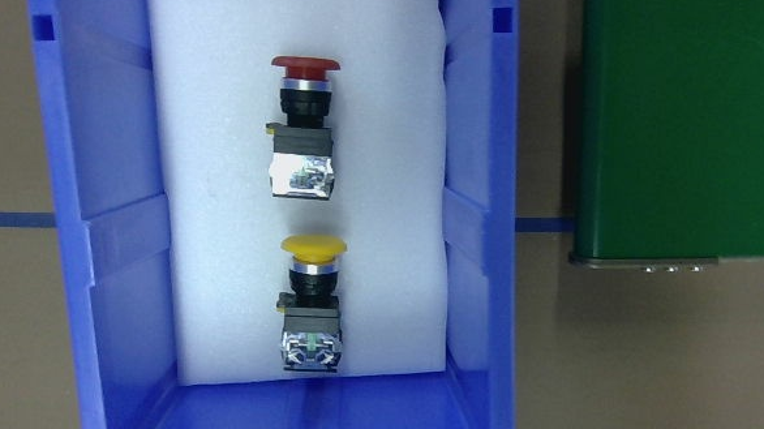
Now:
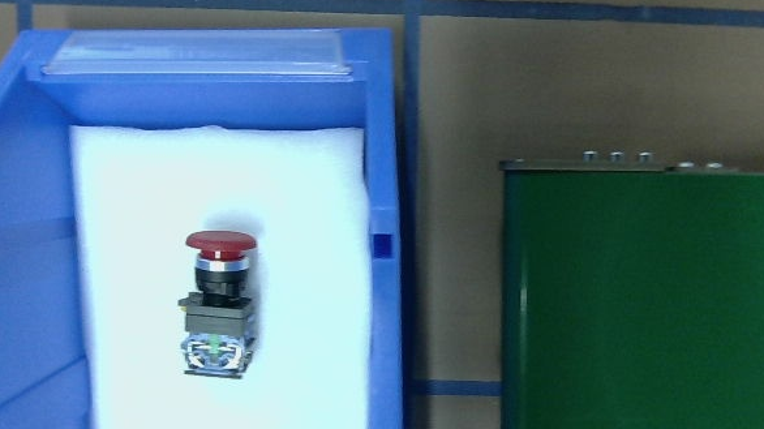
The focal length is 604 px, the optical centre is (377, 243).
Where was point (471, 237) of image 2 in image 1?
[535, 74]
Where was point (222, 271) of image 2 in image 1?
[309, 90]
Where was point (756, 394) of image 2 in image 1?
out of view
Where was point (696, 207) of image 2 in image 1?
out of view
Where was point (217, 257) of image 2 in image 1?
[304, 76]
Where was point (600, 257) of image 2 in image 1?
[676, 68]
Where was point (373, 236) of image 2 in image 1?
[494, 8]
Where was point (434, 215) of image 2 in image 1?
hidden
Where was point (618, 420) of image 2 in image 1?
[688, 227]
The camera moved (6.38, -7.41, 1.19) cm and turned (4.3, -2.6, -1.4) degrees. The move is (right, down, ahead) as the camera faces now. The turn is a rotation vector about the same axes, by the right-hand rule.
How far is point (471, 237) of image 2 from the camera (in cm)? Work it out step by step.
Same point in image 1: (535, 74)
Lens distortion: small
Corrected for the turn = (535, 74) rotated by (-4.3, 2.6, 1.4) degrees = (565, 124)
Disparity in y = 124 - 237 = -113 px
Pixels from centre = 124 - 243 = -119 px
Depth = (focal length * move down - pixels from centre * move ahead) / disparity = (604 * (-7.41) - (-119) * 1.19) / (-113) = (-4475.64 - (-141.61)) / (-113) = -4334.03 / (-113) = 38.4 cm
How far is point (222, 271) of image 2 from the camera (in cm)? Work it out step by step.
Same point in image 1: (309, 90)
Lens distortion: small
Corrected for the turn = (309, 90) rotated by (-4.3, 2.6, 1.4) degrees = (341, 137)
Disparity in y = 137 - 271 = -134 px
Pixels from centre = 137 - 243 = -106 px
Depth = (focal length * move down - pixels from centre * move ahead) / disparity = (604 * (-7.41) - (-106) * 1.19) / (-134) = (-4475.64 - (-126.14)) / (-134) = -4349.5 / (-134) = 32.5 cm
